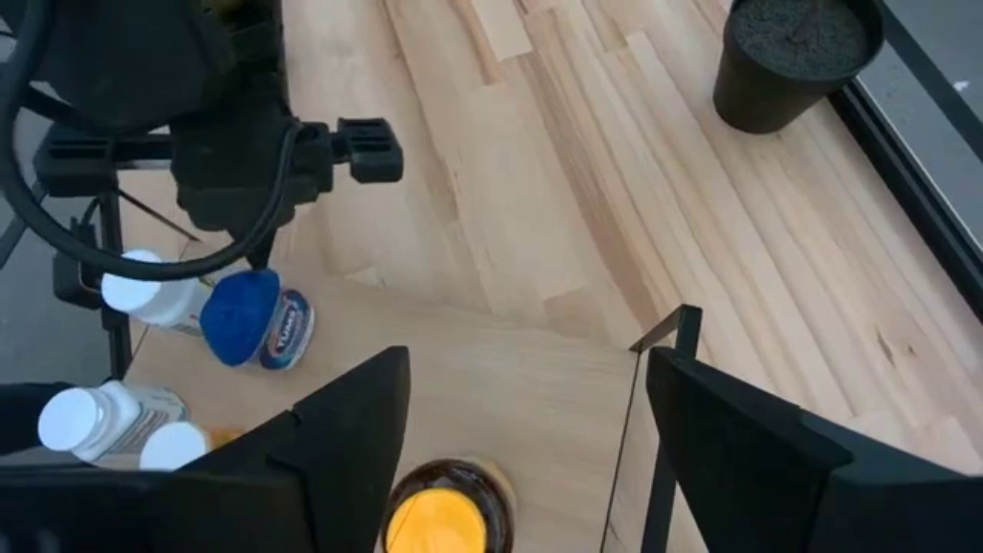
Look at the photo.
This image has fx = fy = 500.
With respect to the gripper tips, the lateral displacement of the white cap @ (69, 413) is 0.278 m to the left.
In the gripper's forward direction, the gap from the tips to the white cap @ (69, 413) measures 0.169 m.
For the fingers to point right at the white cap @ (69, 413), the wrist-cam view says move down.
